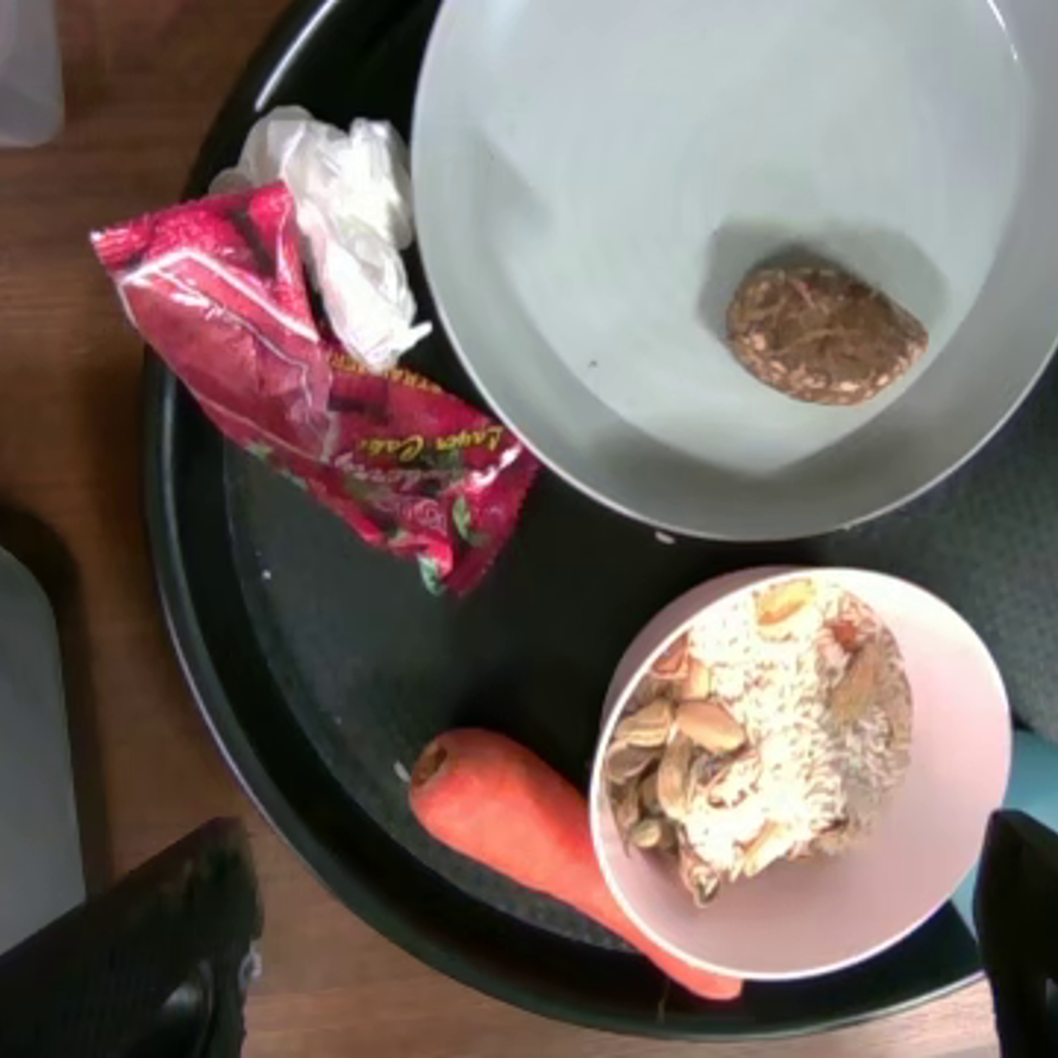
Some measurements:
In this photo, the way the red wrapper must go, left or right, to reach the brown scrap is right.
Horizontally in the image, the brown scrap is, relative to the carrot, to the right.
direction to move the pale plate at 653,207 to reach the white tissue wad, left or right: left
